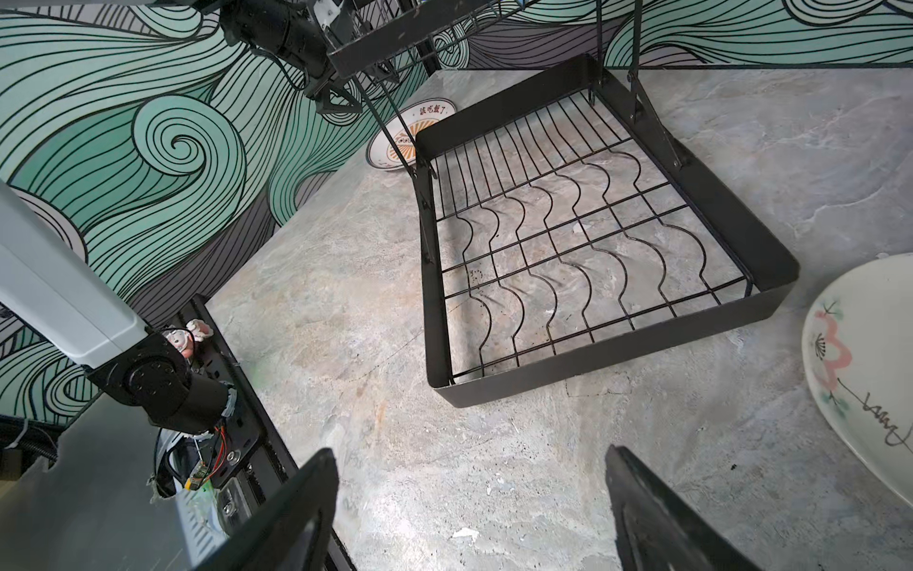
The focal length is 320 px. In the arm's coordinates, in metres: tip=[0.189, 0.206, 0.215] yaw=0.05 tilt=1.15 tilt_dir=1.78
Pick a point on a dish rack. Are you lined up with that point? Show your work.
Dish rack: pixel (597, 254)
Where the gripper would land, going straight down: (555, 513)
Error right in the picture: about 0.084 m
Error up in the picture: about 0.220 m
Picture right, in the arm's axes = (cos(yaw), sin(yaw)) = (cos(0.05), sin(0.05)) = (0.999, 0.050)
Picture up, in the arm's axes = (-sin(yaw), cos(yaw)) = (-0.050, 0.999)
Move = error right * picture right + error up * picture up = 0.084 * (0.999, 0.050) + 0.220 * (-0.050, 0.999) = (0.073, 0.224) m
Target = tip + move = (0.189, 0.206) + (0.073, 0.224) = (0.262, 0.430) m
Distance to move = sqrt(0.073^2 + 0.224^2) = 0.236 m
Lined up (within 0.02 m)? 0.236 >= 0.02, so no
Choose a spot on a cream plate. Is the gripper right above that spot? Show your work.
Cream plate: pixel (848, 346)
Where the gripper would land, going straight down: (555, 513)
Error right in the picture: about 0.230 m
Error up in the picture: about 0.088 m
Picture right, in the arm's axes = (cos(yaw), sin(yaw)) = (cos(0.05), sin(0.05)) = (0.999, 0.050)
Picture up, in the arm's axes = (-sin(yaw), cos(yaw)) = (-0.050, 0.999)
Move = error right * picture right + error up * picture up = 0.230 * (0.999, 0.050) + 0.088 * (-0.050, 0.999) = (0.225, 0.099) m
Target = tip + move = (0.189, 0.206) + (0.225, 0.099) = (0.414, 0.305) m
Distance to move = sqrt(0.225^2 + 0.099^2) = 0.246 m
Lined up (within 0.02 m)? 0.246 >= 0.02, so no
